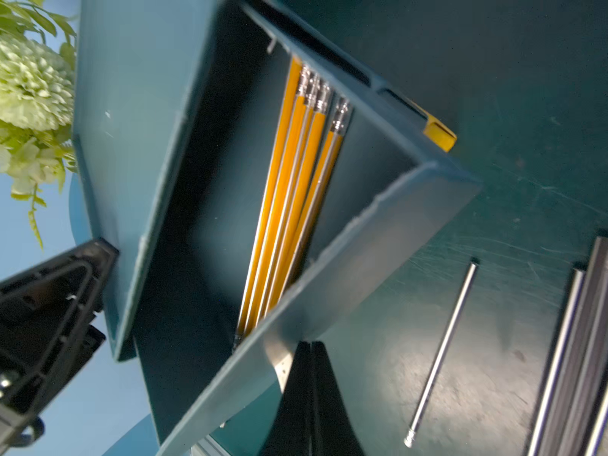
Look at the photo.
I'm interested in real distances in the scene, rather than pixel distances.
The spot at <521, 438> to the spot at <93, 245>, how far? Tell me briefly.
About 32.6 cm.
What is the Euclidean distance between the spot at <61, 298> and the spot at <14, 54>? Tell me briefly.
Best guess: 17.8 cm.
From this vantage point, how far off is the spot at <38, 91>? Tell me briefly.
About 19.4 cm.
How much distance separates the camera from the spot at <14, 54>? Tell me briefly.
It's about 18.1 cm away.
